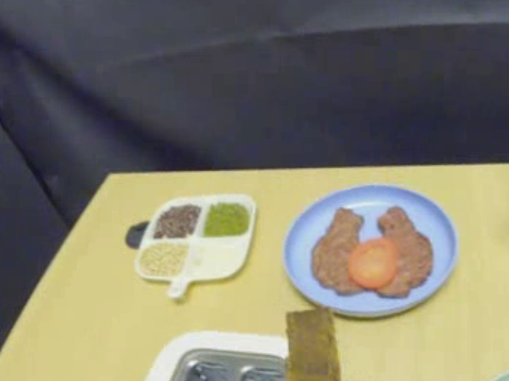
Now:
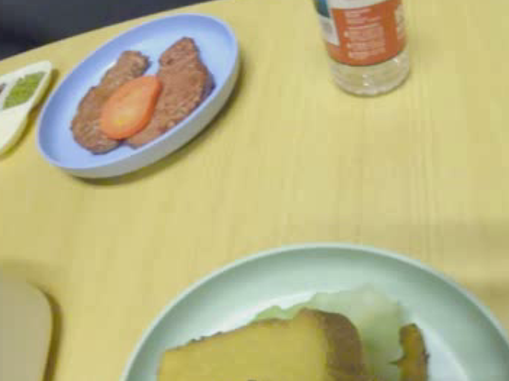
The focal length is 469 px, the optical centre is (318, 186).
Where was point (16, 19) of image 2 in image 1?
[173, 131]
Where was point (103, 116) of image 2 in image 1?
[349, 267]
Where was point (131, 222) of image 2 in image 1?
[392, 351]
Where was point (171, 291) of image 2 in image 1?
out of view
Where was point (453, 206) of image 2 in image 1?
out of view
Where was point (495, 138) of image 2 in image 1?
out of view
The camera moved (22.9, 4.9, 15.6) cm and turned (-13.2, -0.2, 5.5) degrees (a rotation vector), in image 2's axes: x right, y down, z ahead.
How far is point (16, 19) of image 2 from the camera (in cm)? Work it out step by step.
Match in image 1: (173, 131)
Lens distortion: too large to triangulate
Depth ≈ 61.3 cm
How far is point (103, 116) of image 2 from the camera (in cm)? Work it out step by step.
Match in image 1: (349, 267)
Lens distortion: too large to triangulate
Depth ≈ 37.5 cm
